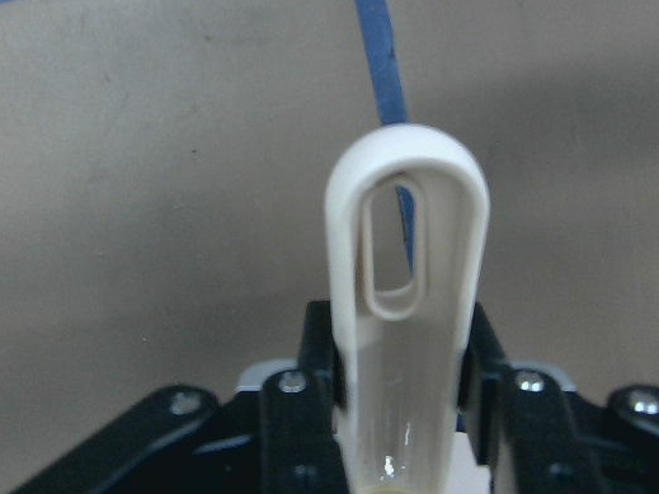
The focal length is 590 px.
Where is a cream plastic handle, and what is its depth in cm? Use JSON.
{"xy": [401, 338], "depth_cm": 15.4}
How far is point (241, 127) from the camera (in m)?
0.21
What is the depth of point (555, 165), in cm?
21.0
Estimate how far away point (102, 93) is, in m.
0.21
